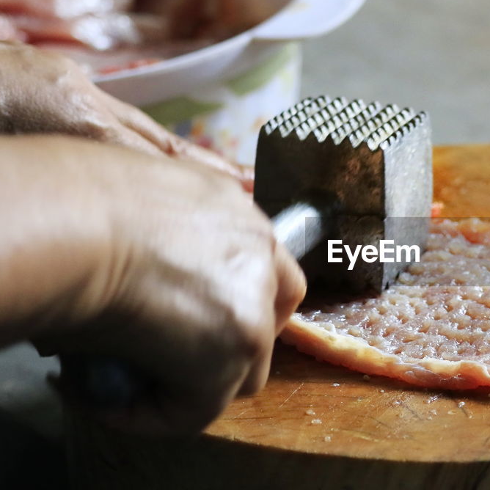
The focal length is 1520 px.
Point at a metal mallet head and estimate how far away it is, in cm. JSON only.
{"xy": [345, 185], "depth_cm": 53.8}
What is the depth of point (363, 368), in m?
0.515
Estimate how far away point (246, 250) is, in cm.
41.2
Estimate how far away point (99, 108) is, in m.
0.556
